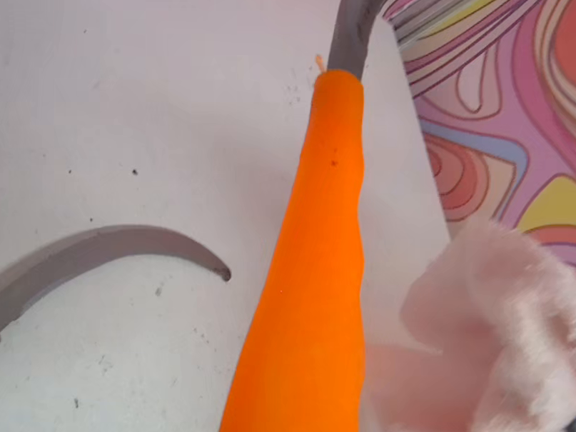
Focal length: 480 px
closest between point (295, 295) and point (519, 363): Point (295, 295)
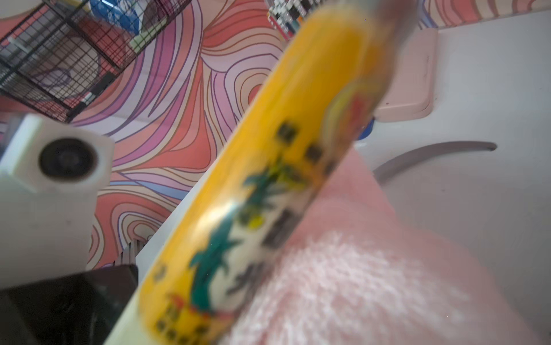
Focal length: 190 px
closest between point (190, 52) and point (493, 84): Point (493, 84)
